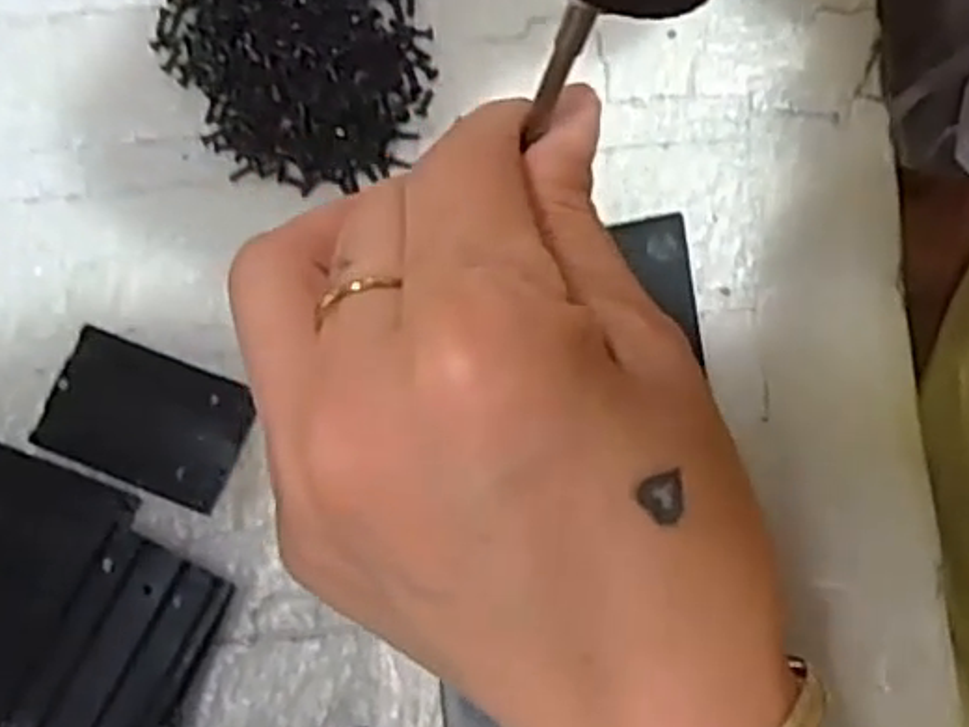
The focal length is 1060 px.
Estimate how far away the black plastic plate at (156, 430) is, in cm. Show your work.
Edge pixels: (55, 381), (240, 456)
Real size ≈ 5.3 cm
Apparent size = √((240 - 55)² + (456 - 381)²) = 200 px
Depth = focal length · real size / apparent size = 1060 · 5.3 / 200 = 28.1 cm
